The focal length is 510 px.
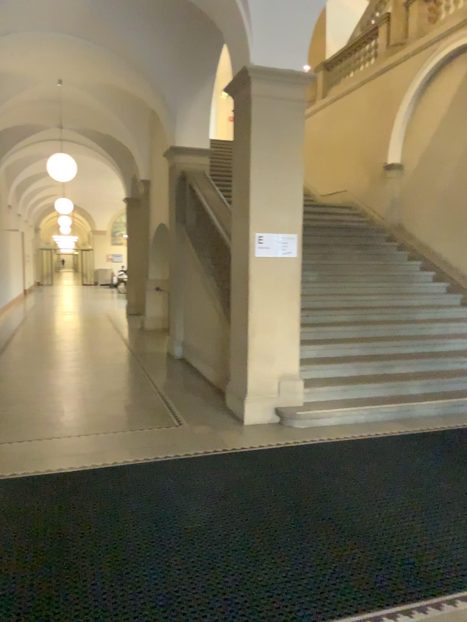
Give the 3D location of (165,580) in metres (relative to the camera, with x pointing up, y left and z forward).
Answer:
(-1.35, 0.33, 2.50)

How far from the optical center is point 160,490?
11.3 feet

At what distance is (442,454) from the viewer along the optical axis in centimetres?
419

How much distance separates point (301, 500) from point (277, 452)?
0.84m

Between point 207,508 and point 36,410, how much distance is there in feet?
7.74

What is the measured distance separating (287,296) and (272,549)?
101 inches

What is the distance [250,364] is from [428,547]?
7.72 ft

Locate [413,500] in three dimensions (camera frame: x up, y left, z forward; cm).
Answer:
(-129, -119, 337)

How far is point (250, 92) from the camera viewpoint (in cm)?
466

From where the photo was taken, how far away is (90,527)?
9.76 feet

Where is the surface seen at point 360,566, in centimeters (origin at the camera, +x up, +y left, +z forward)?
(-135, -66, 264)

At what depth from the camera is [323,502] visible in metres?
3.31

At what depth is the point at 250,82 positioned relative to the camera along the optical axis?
4.64 m

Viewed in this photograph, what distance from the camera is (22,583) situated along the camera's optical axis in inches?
97.3

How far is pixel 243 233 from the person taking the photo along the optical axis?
488 centimetres

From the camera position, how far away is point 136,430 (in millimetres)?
4582

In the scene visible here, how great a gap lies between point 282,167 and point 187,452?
268 cm
